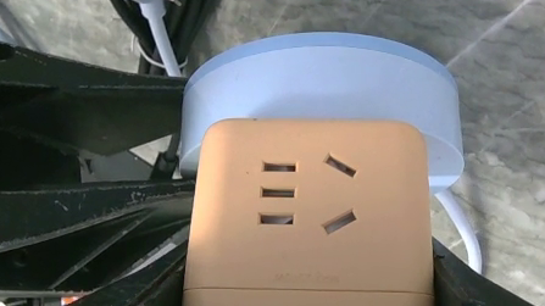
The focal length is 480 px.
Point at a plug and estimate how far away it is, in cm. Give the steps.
Location: (310, 260)
Opposite edges: (189, 246), (431, 246)
Size in the image = 431 - 189 = 242 px
Physical size ≈ 5.4 cm
Depth = focal length · physical size / size in the image = 480 · 5.4 / 242 = 10.7 cm
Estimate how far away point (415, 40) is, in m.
0.204
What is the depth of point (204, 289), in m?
0.102
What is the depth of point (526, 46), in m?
0.180
